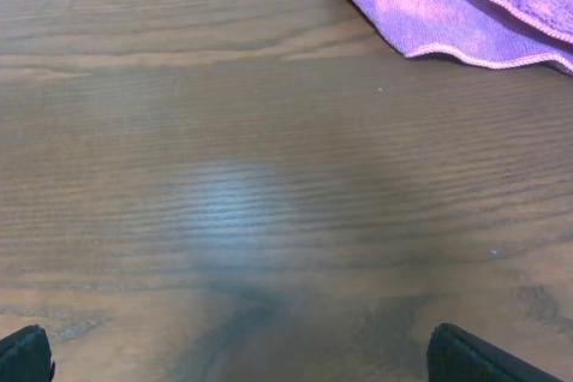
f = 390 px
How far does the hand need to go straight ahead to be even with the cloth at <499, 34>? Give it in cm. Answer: 21.4 cm
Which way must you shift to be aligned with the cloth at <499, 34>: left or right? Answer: right
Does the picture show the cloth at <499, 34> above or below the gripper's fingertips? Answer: above
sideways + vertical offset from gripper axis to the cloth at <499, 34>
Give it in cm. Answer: 17.6 cm to the right; 7.4 cm up
